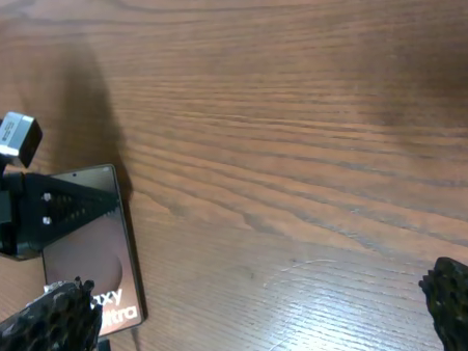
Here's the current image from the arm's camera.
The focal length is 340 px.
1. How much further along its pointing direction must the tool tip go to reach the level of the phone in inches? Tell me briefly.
That'd be 7.5 in.
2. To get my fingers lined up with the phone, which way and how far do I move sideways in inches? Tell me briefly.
Approximately 6.1 in left.
